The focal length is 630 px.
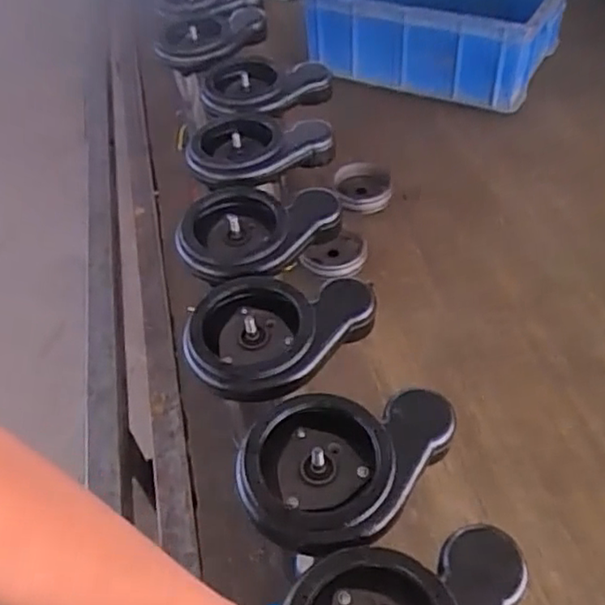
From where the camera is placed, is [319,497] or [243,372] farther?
[243,372]

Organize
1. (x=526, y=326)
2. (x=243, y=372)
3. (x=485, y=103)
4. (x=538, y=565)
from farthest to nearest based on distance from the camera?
(x=485, y=103), (x=526, y=326), (x=538, y=565), (x=243, y=372)

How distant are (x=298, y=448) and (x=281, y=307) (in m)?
0.138

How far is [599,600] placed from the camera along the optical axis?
556 millimetres

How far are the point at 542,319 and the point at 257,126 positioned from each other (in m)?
0.417

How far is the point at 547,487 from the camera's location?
0.625m

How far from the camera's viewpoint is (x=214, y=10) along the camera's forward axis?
3.223 feet

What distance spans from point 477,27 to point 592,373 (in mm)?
588

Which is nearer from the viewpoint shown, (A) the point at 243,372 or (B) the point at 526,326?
(A) the point at 243,372

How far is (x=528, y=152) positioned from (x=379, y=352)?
492mm

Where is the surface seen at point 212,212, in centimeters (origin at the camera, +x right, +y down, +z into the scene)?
(-9.6, -9.6, 67.5)

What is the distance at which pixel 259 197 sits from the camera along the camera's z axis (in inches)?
25.90

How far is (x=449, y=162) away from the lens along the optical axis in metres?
0.990

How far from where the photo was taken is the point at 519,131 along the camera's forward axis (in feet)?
3.540

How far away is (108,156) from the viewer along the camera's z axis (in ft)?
3.359

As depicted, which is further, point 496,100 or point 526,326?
point 496,100

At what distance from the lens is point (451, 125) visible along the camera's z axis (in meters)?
1.050

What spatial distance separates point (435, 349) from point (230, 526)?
12.21 inches

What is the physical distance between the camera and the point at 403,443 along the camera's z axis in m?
0.473

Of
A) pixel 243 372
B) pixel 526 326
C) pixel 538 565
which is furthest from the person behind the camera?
pixel 526 326

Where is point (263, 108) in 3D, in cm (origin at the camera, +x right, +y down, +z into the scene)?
(-4.9, -24.6, 80.2)

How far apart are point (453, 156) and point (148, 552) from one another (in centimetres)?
83.6

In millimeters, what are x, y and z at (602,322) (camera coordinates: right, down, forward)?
(359, 24, 757)
